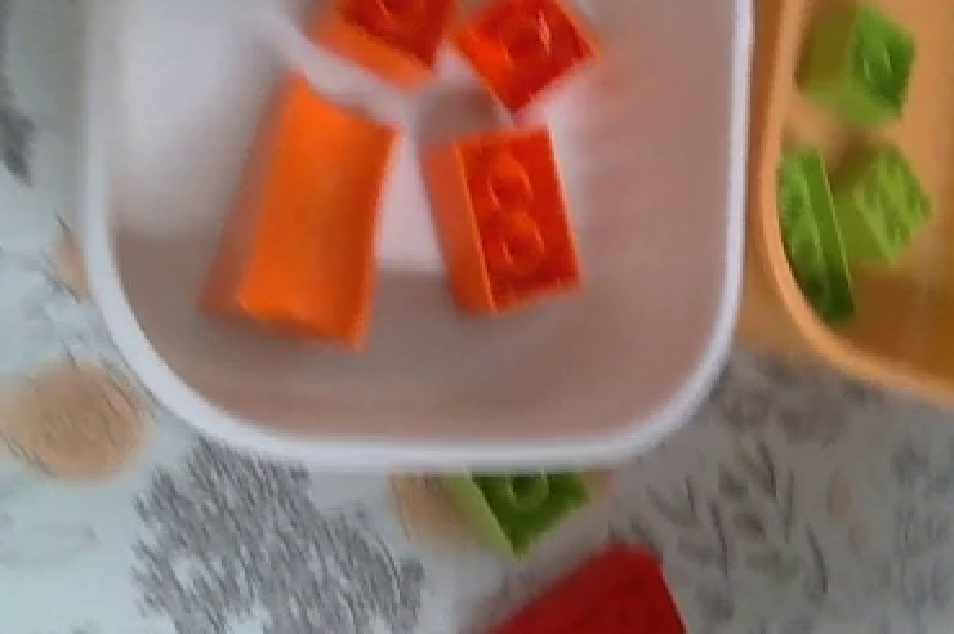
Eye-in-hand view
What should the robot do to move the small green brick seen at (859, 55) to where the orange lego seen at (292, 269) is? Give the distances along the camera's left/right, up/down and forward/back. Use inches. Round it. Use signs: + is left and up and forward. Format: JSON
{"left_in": 7, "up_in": -3, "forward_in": -4}
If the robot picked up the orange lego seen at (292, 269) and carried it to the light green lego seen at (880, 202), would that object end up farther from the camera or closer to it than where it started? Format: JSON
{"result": "farther"}
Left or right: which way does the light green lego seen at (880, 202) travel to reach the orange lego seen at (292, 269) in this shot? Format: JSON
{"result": "left"}
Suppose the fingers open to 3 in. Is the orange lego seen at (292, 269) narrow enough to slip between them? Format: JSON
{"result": true}
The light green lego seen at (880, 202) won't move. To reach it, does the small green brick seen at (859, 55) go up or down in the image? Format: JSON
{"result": "down"}
